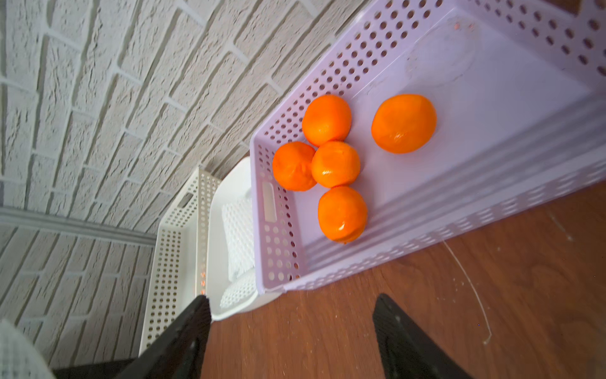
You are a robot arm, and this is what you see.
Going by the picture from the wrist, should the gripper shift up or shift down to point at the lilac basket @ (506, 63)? Shift up.
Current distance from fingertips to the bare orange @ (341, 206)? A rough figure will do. roughly 0.16 meters
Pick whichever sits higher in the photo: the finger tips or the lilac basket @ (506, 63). The lilac basket @ (506, 63) is higher in the photo.
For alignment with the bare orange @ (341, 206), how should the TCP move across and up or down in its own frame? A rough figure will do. It's 0.05 meters right and 0.04 meters down in the gripper's frame.
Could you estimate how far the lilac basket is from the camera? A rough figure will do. Its depth is about 0.21 meters.
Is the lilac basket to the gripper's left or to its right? Right!
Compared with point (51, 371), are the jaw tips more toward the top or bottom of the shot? The jaw tips are closer to the top edge than point (51, 371).
